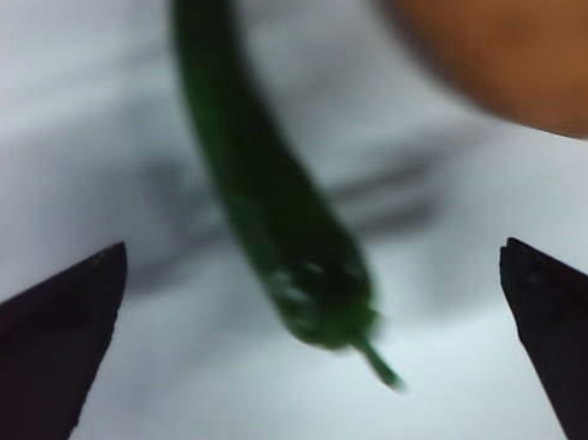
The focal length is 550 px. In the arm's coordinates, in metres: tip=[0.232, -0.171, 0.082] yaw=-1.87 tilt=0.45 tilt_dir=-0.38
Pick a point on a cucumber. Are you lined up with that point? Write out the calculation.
Cucumber: pixel (265, 177)
Going straight down, the gripper lands at: (313, 251)
Error right in the picture ≈ -0.013 m
Error up in the picture ≈ 0.020 m
Picture right, in the arm's axes = (cos(yaw), sin(yaw)) = (cos(-1.87), sin(-1.87)) = (-0.295, -0.956)
Picture up, in the arm's axes = (-sin(yaw), cos(yaw)) = (0.956, -0.295)
Move = error right × picture right + error up × picture up = -0.013 × (-0.295, -0.956) + 0.020 × (0.956, -0.295) = (0.023, 0.007) m
Target = tip + move = (0.232, -0.171) + (0.023, 0.007) = (0.255, -0.164) m
Length of the move = √(0.023² + 0.007²) = 0.024 m
Lined up (within 0.02 m)? 0.024 ≥ 0.02, so no
